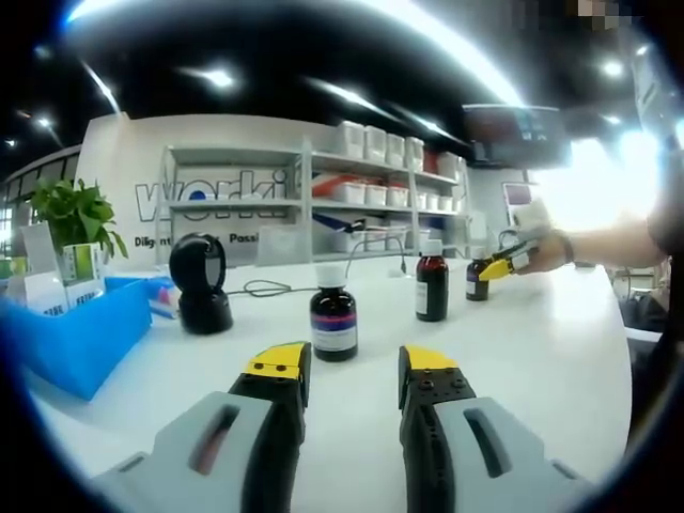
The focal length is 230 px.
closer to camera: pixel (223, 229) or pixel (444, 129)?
Pixel (223, 229)
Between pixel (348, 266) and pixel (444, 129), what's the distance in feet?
12.9 ft
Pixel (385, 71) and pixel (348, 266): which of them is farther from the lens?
Pixel (385, 71)
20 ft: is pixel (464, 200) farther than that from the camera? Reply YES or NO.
NO
